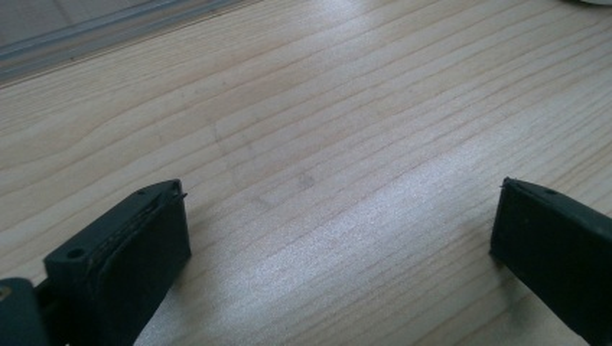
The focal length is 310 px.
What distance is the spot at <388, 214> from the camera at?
It's roughly 10.0cm from the lens.
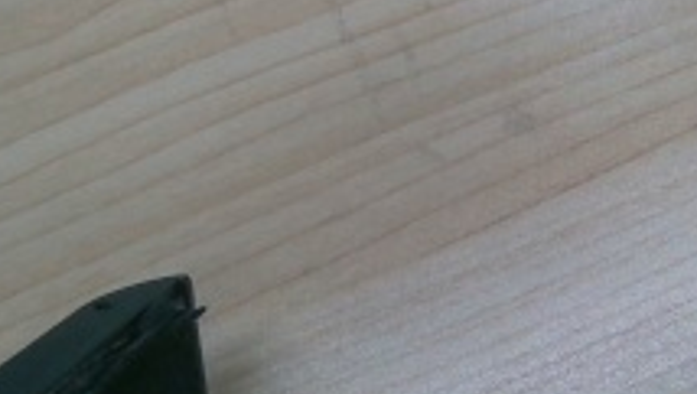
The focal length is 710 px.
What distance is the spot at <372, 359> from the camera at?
It's roughly 10.0cm from the lens.
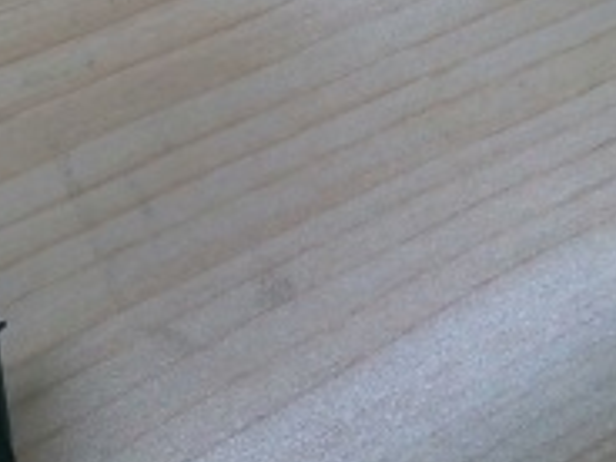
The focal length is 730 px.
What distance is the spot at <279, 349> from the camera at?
It's roughly 10.1cm from the lens.
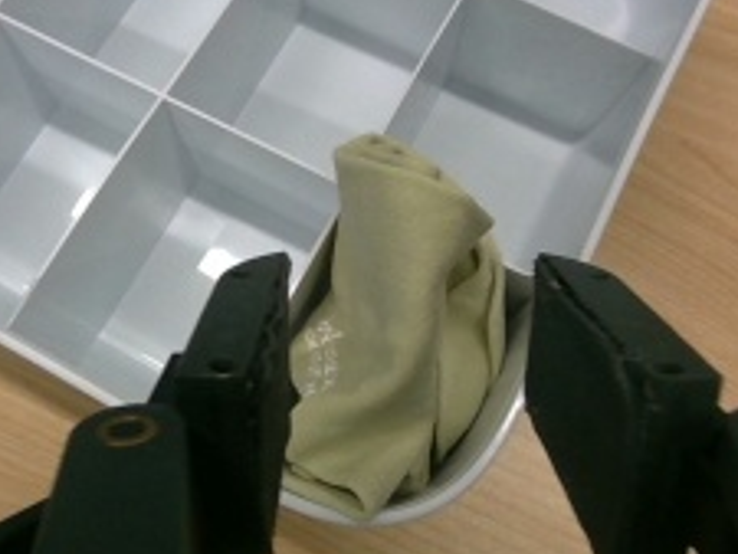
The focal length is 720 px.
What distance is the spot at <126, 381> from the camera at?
It's roughly 22.3cm from the lens.
